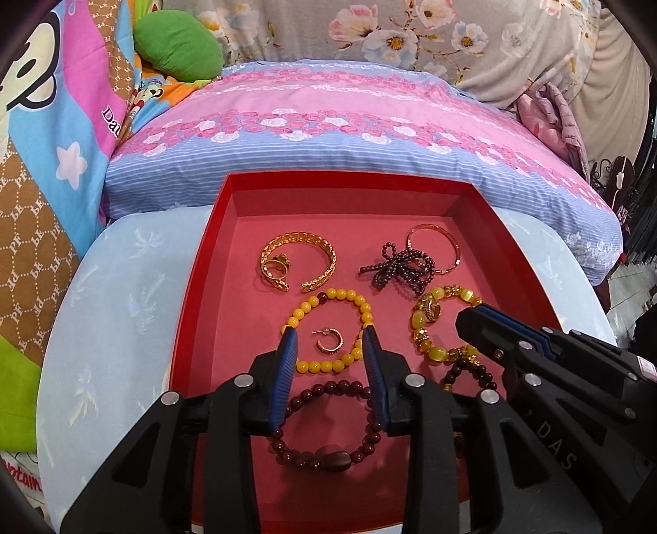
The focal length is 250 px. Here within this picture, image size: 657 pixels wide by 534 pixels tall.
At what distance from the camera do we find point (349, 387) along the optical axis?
0.459 feet

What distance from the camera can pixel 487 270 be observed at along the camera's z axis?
0.205 m

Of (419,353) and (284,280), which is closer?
(419,353)

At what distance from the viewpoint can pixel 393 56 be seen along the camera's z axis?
72.3 centimetres

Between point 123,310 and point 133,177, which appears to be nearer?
point 123,310

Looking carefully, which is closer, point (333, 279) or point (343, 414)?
point (343, 414)

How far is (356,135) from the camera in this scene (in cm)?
30.2

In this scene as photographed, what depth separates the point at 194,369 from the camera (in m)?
0.117

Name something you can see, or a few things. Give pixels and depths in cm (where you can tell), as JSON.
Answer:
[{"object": "yellow bead bracelet", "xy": [329, 297]}, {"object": "dark beaded strand", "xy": [400, 271]}, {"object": "small hoop earring", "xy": [329, 342]}, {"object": "dark red bead bracelet", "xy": [322, 461]}, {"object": "red tray", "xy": [197, 296], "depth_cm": 13.5}, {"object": "pale blue table", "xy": [115, 296], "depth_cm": 16.6}]

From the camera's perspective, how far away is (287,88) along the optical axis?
0.458 metres

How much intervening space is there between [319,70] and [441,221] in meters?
0.710

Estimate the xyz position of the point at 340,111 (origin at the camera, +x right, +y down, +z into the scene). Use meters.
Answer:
(0.020, -0.261, 0.367)

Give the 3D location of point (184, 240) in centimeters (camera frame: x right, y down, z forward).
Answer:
(-13.7, -2.5, 21.3)

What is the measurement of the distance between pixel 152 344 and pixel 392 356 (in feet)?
0.542

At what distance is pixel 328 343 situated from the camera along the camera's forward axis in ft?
0.531

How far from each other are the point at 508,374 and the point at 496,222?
0.534ft

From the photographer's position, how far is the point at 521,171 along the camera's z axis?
1.077 ft

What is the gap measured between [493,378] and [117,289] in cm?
32.2
